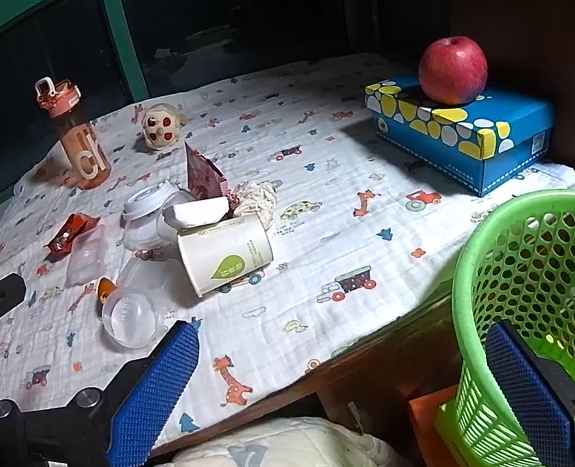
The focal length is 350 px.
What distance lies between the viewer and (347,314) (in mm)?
293

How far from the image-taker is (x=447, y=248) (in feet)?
1.03

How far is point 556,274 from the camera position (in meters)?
0.31

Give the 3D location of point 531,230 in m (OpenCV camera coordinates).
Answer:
(0.234, -0.001, 0.285)

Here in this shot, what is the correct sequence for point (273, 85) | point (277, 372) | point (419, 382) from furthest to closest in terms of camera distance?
point (273, 85), point (419, 382), point (277, 372)

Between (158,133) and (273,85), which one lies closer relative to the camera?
(158,133)

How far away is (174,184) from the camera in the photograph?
547 millimetres

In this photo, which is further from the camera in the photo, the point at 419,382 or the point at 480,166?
the point at 419,382

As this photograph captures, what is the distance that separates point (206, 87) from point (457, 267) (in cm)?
78.4

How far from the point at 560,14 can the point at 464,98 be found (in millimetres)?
177

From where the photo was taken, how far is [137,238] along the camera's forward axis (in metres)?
0.46

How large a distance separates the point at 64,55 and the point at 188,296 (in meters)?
0.72

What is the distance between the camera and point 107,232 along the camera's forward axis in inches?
19.41

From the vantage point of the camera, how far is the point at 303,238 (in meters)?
0.39

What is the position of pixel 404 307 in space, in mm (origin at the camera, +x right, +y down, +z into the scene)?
(98, 64, 285)

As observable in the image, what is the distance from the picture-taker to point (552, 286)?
321 millimetres

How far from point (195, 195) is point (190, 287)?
0.17m

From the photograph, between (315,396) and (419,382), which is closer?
(315,396)

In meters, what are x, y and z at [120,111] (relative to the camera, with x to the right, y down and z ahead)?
(-0.415, -0.290, 0.759)

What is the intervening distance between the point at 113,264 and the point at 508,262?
0.47 m

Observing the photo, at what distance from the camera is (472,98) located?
35.6 cm

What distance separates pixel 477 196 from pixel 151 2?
799mm

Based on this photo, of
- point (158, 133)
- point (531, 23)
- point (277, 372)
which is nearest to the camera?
point (277, 372)
